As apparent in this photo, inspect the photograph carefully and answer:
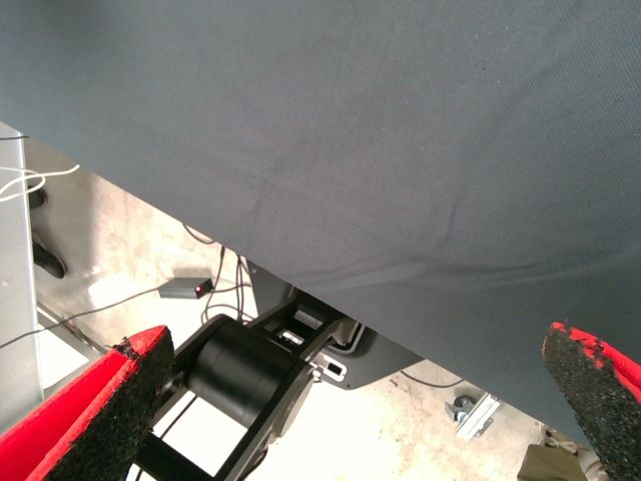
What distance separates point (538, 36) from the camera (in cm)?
17.5

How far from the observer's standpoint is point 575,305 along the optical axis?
207 mm

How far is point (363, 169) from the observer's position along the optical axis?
228 millimetres

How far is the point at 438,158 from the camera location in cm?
20.9

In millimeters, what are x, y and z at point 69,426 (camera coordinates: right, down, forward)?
(-43, 32, 64)

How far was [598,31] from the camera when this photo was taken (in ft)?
0.545

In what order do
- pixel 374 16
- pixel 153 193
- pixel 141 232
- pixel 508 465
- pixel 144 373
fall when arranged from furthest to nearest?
pixel 141 232 > pixel 508 465 > pixel 153 193 > pixel 374 16 > pixel 144 373

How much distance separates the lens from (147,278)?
1711 millimetres

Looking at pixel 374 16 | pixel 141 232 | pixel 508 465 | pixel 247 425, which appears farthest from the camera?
pixel 141 232

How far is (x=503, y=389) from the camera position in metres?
0.239

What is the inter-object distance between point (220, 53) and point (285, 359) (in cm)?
44.9

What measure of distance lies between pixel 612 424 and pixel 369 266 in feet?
0.581

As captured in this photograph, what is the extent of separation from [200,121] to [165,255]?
1488 millimetres

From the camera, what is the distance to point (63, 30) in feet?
0.940

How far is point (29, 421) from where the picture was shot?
0.063 m

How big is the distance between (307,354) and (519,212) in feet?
1.725

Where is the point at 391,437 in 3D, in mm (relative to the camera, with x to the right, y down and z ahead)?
(243, 758, 1434)

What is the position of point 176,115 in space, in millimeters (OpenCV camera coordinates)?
(-104, -84, 267)

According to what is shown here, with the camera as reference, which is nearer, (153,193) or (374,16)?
(374,16)

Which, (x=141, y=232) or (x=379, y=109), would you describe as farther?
(x=141, y=232)

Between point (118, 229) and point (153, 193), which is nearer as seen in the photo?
point (153, 193)

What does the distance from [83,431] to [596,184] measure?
218mm

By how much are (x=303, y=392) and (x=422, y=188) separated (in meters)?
0.445
